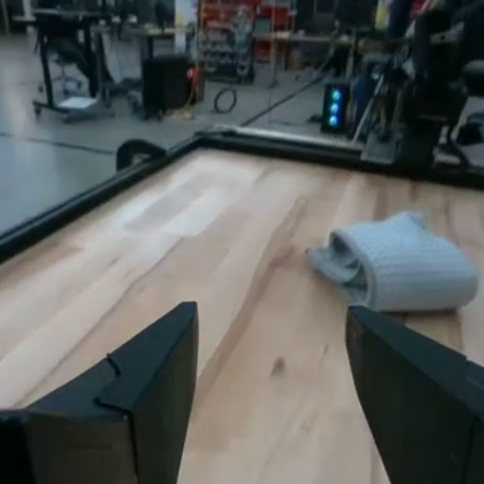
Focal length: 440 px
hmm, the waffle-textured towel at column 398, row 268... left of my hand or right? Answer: right
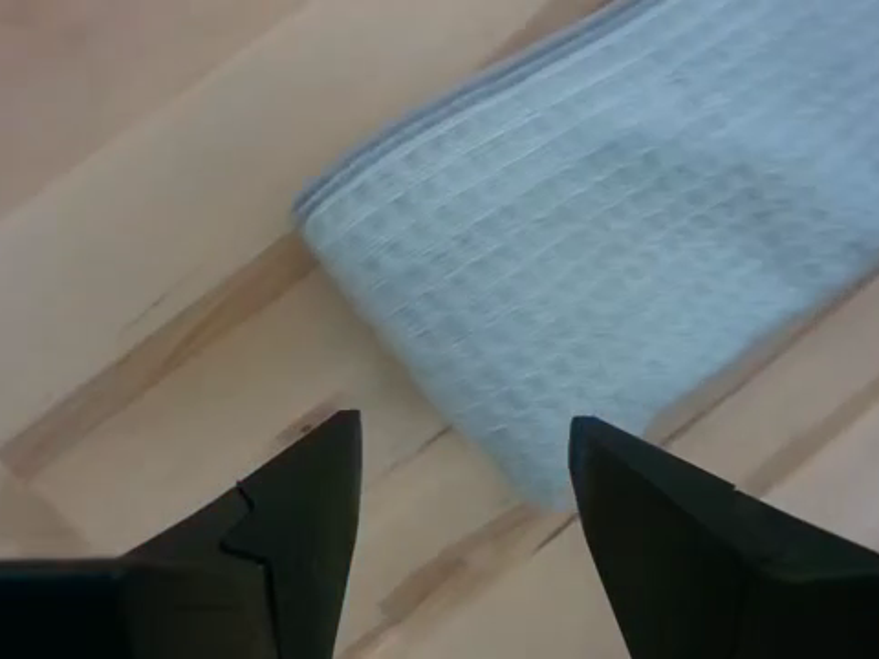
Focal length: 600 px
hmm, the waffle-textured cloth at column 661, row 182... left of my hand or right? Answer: right
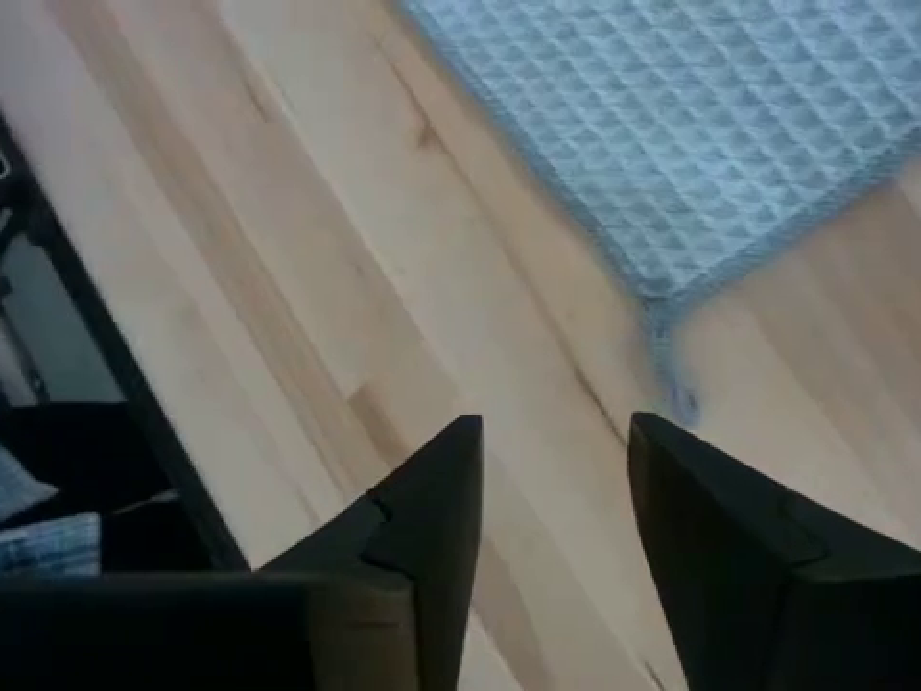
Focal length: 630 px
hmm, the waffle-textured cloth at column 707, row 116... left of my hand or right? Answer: right
